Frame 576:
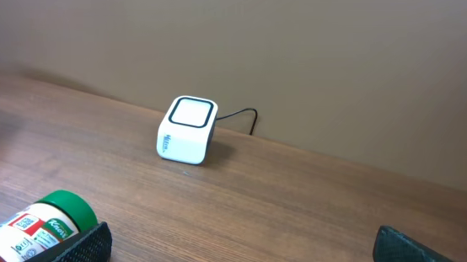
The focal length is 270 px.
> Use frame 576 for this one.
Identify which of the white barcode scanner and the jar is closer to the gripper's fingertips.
the jar
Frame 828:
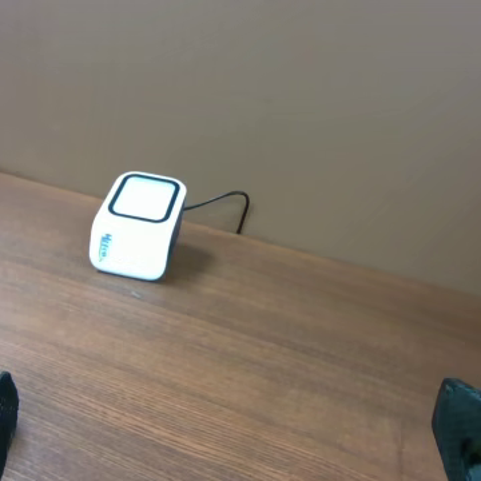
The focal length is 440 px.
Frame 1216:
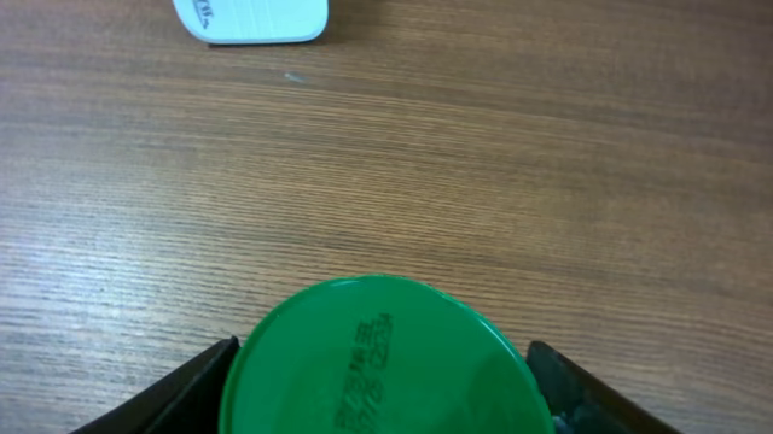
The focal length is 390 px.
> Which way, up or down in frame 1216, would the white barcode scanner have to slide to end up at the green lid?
down
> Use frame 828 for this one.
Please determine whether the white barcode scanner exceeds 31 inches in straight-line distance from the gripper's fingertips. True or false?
false
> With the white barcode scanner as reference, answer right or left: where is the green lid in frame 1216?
right
